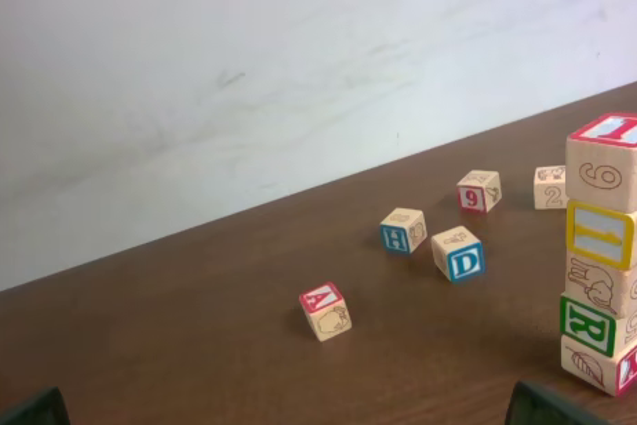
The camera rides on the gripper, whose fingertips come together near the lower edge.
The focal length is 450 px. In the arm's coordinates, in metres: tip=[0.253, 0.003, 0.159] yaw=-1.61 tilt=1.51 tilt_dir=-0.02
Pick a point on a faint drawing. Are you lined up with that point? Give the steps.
Faint drawing: at (610, 284)
Going straight down, the gripper lands: below the image
Error right in the image ~ 0.133 m
Error up in the image ~ 0.111 m
Image right, in the arm's axes = (cos(yaw), sin(yaw)) = (cos(-1.61), sin(-1.61)) = (-0.039, -0.999)
Image up, in the arm's axes = (-sin(yaw), cos(yaw)) = (0.999, -0.039)
Move = error right * image right + error up * image up = 0.133 * (-0.039, -0.999) + 0.111 * (0.999, -0.039) = (0.106, -0.137) m
New position = tip + move = (0.253, 0.003) + (0.106, -0.137) = (0.359, -0.134) m
Distance to move = sqrt(0.106**2 + (-0.137)**2) = 0.173 m
Lined up (within 0.02 m)? 0.173 >= 0.02, so no
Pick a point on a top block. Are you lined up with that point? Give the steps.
Top block: at (623, 152)
Going straight down, the gripper lands: below the image
Error right in the image ~ 0.135 m
Error up in the image ~ 0.108 m
Image right, in the arm's axes = (cos(yaw), sin(yaw)) = (cos(-1.61), sin(-1.61)) = (-0.039, -0.999)
Image up, in the arm's axes = (-sin(yaw), cos(yaw)) = (0.999, -0.039)
Move = error right * image right + error up * image up = 0.135 * (-0.039, -0.999) + 0.108 * (0.999, -0.039) = (0.103, -0.139) m
New position = tip + move = (0.253, 0.003) + (0.103, -0.139) = (0.356, -0.136) m
Distance to move = sqrt(0.103**2 + (-0.139)**2) = 0.173 m
Lined up (within 0.02 m)? 0.173 >= 0.02, so no
